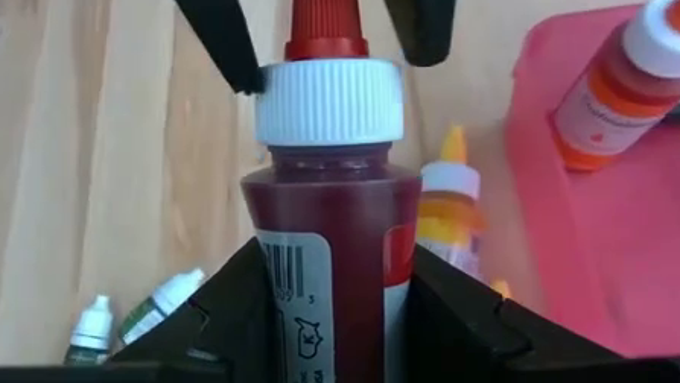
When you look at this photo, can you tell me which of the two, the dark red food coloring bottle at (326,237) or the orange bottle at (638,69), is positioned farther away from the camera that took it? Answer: The orange bottle
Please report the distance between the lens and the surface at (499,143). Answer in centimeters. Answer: 26.4cm
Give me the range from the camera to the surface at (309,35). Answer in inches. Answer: 3.3in
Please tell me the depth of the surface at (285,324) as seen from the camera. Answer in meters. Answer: 0.083m
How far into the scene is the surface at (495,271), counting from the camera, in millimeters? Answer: 241mm
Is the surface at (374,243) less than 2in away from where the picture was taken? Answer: No
